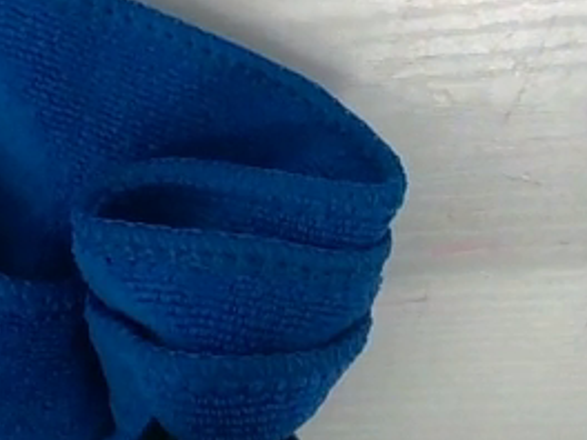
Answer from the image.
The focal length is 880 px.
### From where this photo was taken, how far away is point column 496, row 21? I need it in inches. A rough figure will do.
About 6in.

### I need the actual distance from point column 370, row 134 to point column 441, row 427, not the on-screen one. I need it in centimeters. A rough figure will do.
About 8cm.

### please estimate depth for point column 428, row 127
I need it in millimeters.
About 162mm.

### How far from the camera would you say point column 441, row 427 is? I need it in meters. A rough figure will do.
About 0.20m.

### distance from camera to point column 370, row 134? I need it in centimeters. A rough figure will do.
About 16cm.

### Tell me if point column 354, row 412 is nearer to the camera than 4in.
No.

